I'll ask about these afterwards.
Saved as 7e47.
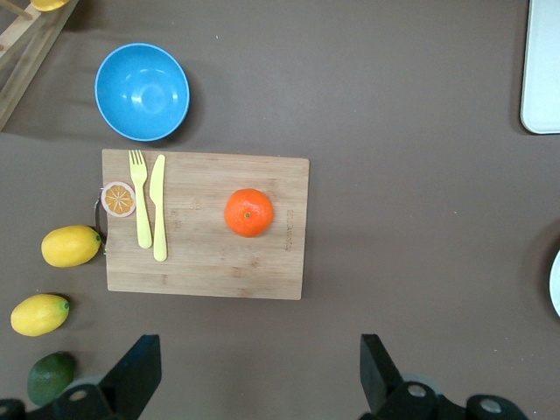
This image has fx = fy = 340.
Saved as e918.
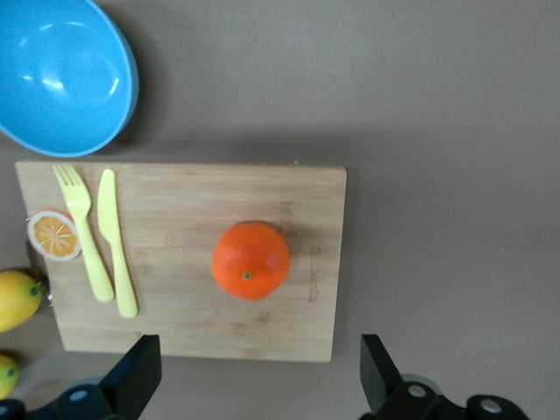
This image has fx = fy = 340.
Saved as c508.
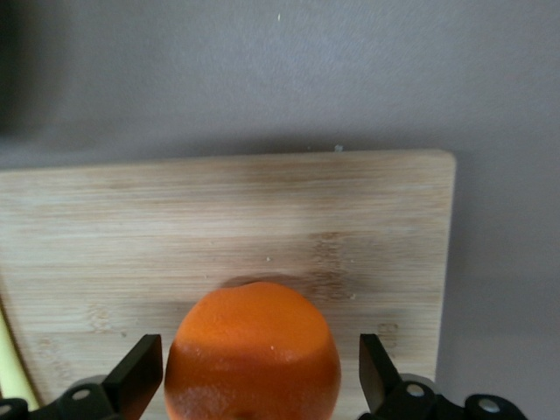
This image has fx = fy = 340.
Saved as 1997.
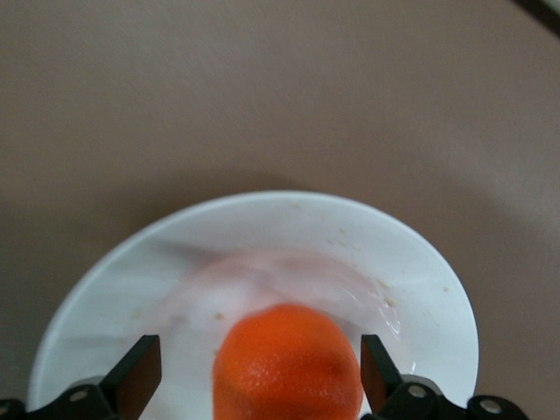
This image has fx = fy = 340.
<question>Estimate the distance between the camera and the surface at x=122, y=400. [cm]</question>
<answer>11.5</answer>
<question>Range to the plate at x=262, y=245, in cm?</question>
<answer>16.7</answer>
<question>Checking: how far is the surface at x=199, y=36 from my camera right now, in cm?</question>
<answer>15.4</answer>
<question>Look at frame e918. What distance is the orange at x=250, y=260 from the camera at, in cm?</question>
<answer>30.3</answer>
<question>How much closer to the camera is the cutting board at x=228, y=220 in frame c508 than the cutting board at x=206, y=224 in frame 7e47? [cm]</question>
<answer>39.6</answer>
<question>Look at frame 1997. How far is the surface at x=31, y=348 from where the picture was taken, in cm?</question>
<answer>18.2</answer>
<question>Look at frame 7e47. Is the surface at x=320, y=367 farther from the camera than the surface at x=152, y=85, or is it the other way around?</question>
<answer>surface at x=320, y=367</answer>
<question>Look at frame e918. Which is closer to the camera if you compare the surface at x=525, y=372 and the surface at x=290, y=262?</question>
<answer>surface at x=290, y=262</answer>
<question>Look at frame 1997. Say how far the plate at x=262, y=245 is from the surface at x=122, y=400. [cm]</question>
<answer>8.4</answer>
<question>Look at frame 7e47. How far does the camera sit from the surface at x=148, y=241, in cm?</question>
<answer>55.4</answer>
